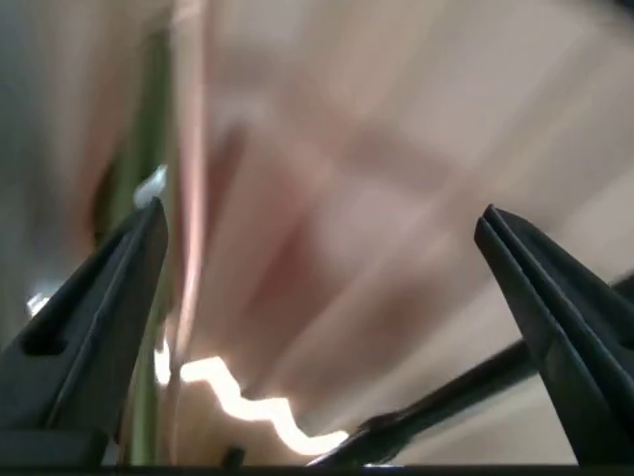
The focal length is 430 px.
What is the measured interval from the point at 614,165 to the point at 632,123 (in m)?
0.047

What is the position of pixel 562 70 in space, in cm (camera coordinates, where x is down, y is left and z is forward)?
(-14.5, -21.2, 38.1)

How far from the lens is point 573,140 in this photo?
42.1cm

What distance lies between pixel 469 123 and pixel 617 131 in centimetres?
12.7

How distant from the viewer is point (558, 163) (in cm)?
44.2

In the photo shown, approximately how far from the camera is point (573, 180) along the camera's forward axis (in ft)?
1.474

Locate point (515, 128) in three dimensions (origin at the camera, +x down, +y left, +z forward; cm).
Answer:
(-10.8, -19.7, 43.4)

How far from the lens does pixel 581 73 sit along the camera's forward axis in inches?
14.80

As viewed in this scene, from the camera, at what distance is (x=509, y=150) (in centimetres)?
45.2

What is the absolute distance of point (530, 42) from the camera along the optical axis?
1.235 ft

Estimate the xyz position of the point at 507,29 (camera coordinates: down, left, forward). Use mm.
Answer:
(-177, -162, 372)

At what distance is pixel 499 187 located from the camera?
48.2 cm

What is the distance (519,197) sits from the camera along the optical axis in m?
0.482

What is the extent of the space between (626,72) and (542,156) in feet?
0.330

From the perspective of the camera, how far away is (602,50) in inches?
14.10
